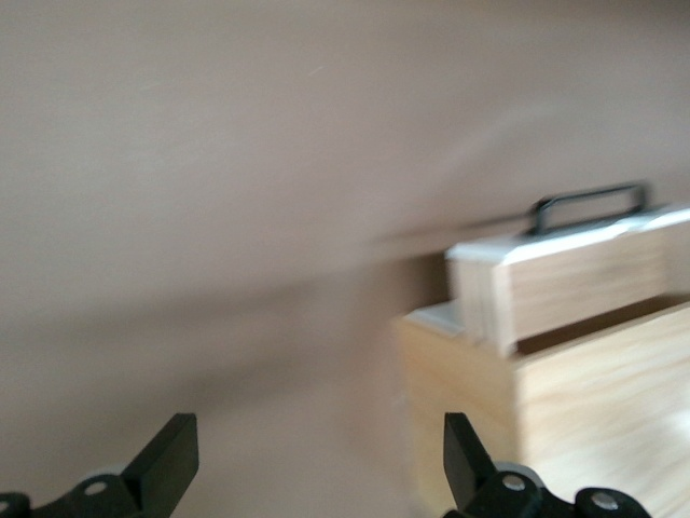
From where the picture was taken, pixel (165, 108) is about 390 mm away.
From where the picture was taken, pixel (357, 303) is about 491 mm away.
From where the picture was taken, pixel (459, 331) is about 434 mm away.
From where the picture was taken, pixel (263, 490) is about 464 mm away.
